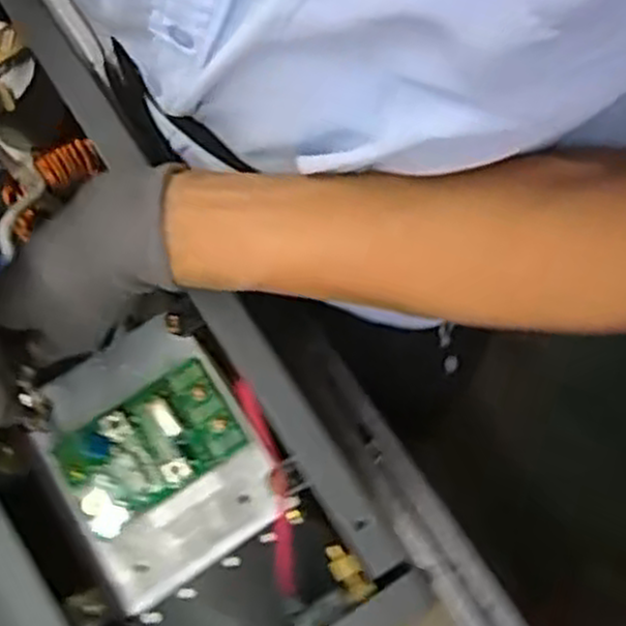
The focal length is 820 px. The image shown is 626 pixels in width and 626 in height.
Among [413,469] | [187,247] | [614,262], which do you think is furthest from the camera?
[413,469]

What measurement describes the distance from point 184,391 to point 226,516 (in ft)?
0.248

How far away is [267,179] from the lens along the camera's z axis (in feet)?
1.239

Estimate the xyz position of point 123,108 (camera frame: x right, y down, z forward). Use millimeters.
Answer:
(-106, -115, 451)

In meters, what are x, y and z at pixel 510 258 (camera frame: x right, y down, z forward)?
(0.077, -0.021, 0.319)

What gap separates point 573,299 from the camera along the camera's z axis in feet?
1.028

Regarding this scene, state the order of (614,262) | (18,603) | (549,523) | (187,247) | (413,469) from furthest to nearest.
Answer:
(549,523) → (413,469) → (18,603) → (187,247) → (614,262)

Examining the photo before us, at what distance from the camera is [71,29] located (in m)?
0.440

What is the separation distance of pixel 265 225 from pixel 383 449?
35.1cm

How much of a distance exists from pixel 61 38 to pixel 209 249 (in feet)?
0.552

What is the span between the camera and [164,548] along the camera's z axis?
0.473 meters

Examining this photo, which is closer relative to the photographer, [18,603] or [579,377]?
[18,603]

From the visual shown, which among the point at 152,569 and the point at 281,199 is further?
the point at 152,569

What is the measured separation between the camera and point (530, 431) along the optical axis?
5.187 feet

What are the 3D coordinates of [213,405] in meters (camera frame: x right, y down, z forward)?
(-0.058, 0.054, 0.476)

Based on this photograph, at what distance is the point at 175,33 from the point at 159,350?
0.208m

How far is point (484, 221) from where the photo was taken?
1.080 feet

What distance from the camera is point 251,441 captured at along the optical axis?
48.0 cm

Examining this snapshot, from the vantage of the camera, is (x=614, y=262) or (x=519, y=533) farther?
(x=519, y=533)

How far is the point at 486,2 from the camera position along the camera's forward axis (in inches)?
7.98

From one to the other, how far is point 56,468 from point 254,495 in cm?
11.4

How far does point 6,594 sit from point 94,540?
5.57 inches

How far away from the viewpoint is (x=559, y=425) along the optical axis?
157.3 centimetres
